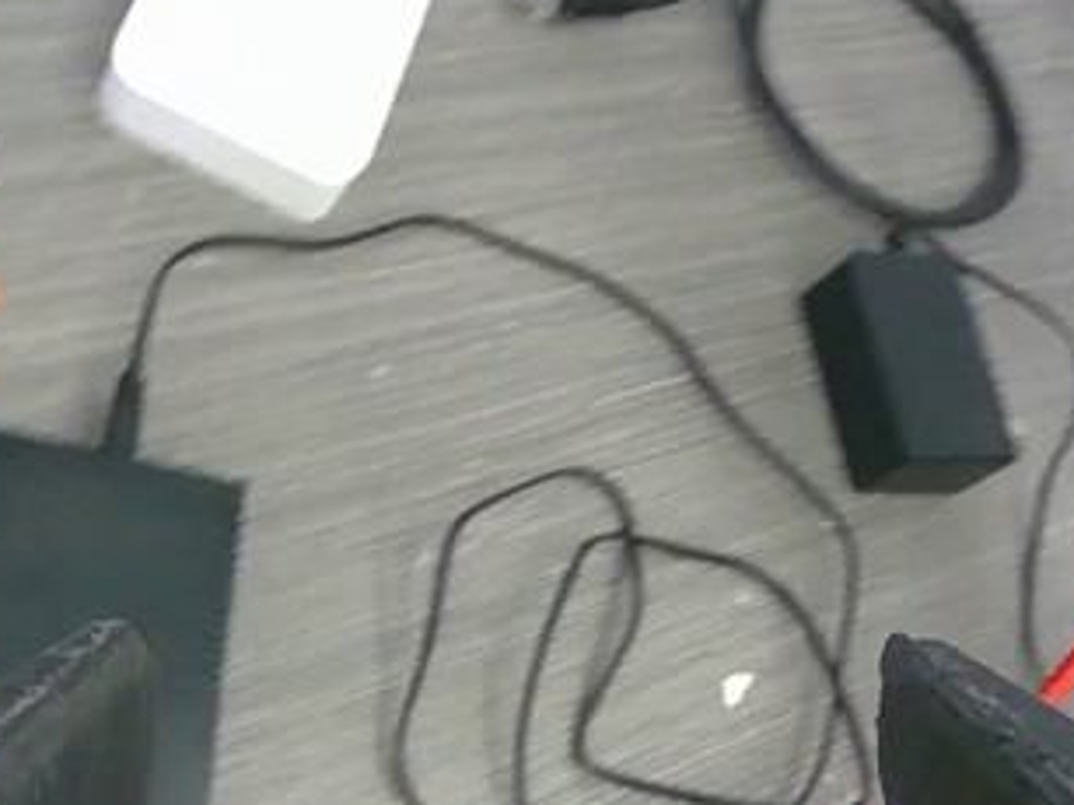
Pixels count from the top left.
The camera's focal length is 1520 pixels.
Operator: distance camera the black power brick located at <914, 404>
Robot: 45.3 cm
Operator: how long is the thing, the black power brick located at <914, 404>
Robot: 7.7 cm
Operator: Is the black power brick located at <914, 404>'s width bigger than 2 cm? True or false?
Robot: True
